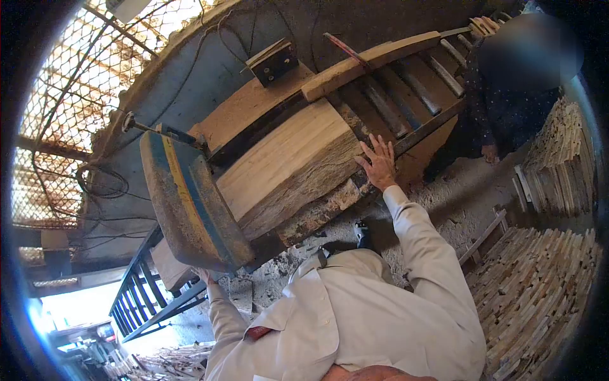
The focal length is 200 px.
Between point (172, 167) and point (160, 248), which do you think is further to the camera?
point (160, 248)

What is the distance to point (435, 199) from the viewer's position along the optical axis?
4.565ft

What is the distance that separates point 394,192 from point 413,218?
9.6cm

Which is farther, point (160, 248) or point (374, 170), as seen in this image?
point (160, 248)

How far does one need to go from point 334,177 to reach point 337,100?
0.301 m

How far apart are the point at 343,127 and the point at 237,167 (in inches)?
15.25

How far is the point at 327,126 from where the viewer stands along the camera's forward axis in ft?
1.975

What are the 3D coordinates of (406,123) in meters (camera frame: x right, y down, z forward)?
(0.349, -0.276, 0.602)

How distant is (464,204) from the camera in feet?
4.448

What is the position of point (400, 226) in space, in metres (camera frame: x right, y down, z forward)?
(0.233, 0.070, 0.465)

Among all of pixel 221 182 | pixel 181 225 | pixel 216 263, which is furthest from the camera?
pixel 221 182

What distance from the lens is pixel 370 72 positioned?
0.645 meters

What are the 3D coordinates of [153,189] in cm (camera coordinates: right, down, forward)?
(-40.2, -2.8, 37.7)

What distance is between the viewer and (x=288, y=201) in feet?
2.052

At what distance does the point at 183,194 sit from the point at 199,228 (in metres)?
0.108

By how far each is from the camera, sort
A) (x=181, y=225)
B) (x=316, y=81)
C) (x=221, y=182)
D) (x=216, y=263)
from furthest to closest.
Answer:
1. (x=221, y=182)
2. (x=316, y=81)
3. (x=216, y=263)
4. (x=181, y=225)

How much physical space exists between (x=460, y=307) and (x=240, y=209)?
65.8 cm

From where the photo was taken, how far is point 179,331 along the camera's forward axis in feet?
6.453

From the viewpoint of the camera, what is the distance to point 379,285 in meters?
0.334

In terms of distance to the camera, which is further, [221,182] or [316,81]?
[221,182]

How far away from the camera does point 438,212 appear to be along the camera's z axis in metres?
1.409

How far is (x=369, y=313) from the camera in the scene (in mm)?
250

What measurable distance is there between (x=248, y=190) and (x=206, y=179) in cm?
15.0
